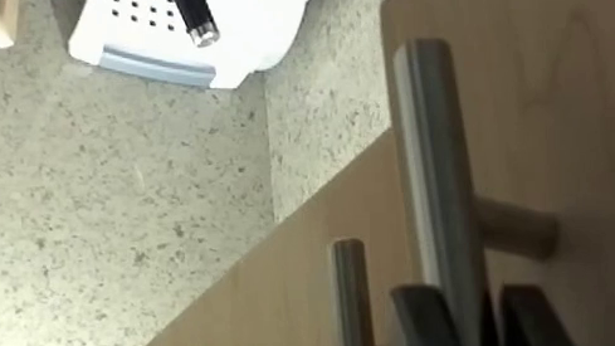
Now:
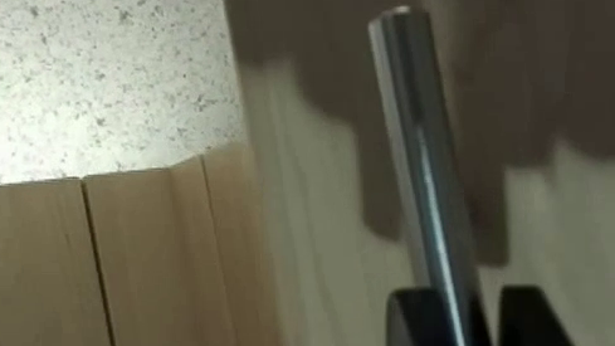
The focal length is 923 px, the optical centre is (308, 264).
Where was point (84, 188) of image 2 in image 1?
out of view
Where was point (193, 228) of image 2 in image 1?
out of view
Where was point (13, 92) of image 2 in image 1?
out of view
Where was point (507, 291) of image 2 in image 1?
on the gripper
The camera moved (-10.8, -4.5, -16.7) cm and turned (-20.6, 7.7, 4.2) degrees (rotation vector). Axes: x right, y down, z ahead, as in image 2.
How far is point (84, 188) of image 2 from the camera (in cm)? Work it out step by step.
Match in image 1: out of view, so can't triangulate
Estimated depth ~ 70.3 cm
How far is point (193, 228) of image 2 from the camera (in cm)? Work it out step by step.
Match in image 1: out of view, so can't triangulate
Estimated depth ~ 73.0 cm
